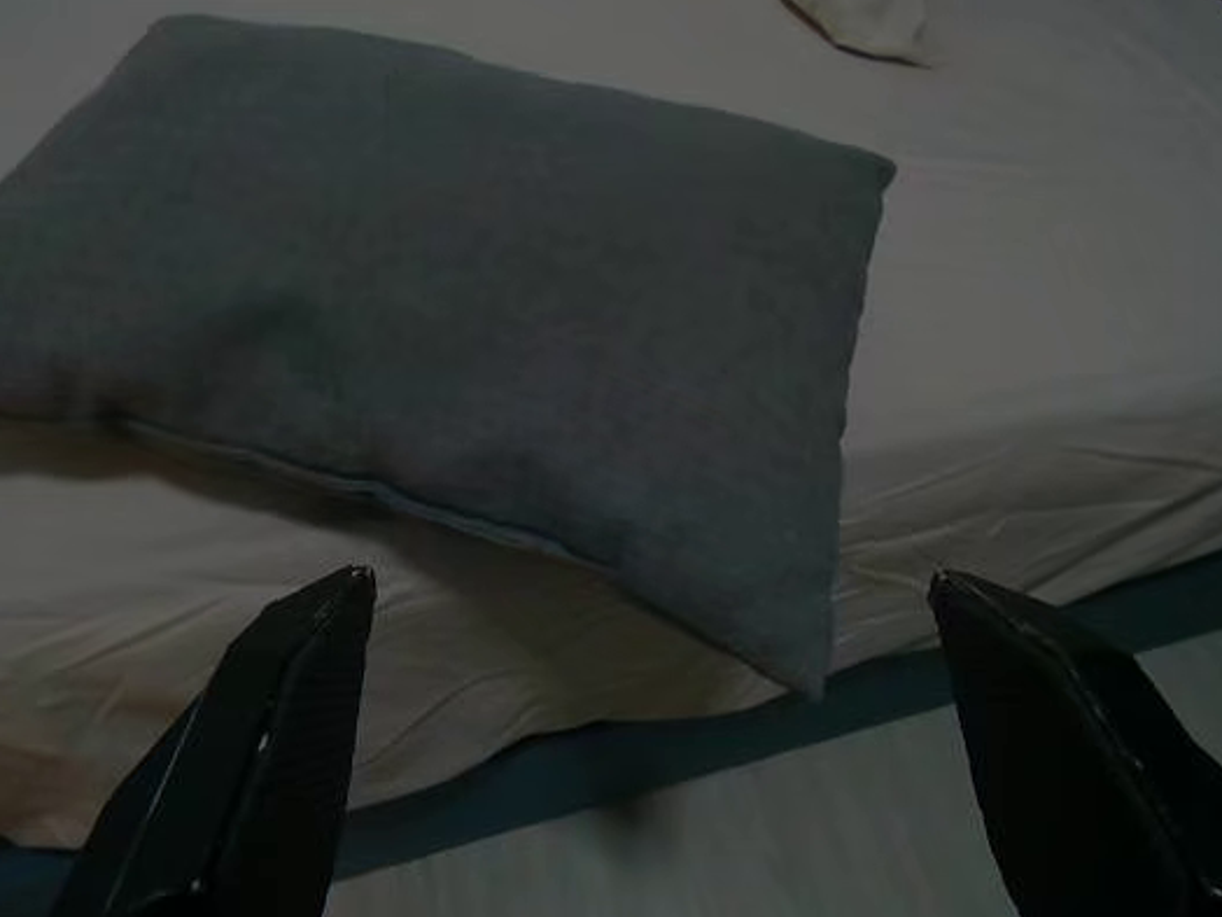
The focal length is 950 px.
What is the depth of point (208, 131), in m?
0.40
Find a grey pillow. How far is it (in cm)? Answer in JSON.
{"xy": [521, 309], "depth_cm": 36.1}
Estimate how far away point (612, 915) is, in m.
0.73
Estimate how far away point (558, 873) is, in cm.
74.6
